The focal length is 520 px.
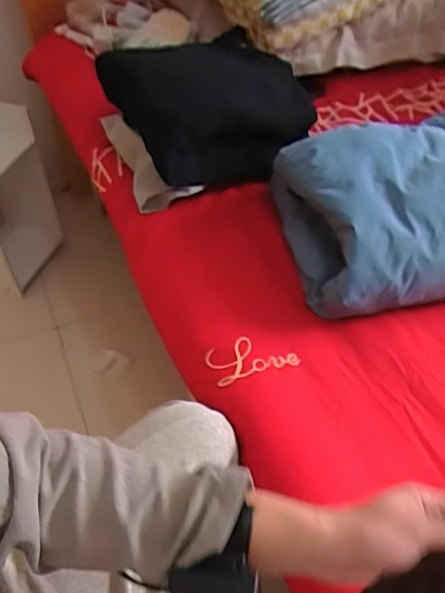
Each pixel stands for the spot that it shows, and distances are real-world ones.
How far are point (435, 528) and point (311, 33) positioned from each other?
3.975 ft

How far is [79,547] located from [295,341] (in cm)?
45.8

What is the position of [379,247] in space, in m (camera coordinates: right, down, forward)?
(0.222, -0.056, 0.766)

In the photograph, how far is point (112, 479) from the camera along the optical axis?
14.73 inches

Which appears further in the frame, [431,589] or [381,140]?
[381,140]

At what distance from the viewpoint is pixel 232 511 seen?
1.185 ft

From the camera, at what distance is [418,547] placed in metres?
0.361

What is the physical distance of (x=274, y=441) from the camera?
644 mm

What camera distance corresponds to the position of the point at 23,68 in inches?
54.00

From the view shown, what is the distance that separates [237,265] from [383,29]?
879 millimetres

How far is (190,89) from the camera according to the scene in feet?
2.992

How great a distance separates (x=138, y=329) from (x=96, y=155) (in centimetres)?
46.3

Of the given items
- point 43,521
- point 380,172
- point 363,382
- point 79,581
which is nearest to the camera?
point 43,521

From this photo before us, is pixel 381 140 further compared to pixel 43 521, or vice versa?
pixel 381 140

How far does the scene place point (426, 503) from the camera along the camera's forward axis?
0.396m

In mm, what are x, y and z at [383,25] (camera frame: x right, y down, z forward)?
(396, -632, 1461)

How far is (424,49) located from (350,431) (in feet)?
3.999

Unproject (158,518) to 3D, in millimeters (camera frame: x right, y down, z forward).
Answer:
(-50, 176, 374)

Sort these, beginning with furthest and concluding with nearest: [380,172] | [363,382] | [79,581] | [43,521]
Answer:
[380,172]
[363,382]
[79,581]
[43,521]

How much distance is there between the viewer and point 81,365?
132.9 cm

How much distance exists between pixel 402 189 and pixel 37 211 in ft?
3.565

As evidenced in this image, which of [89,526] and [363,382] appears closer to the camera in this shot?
[89,526]

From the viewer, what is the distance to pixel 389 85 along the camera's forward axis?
143.4cm
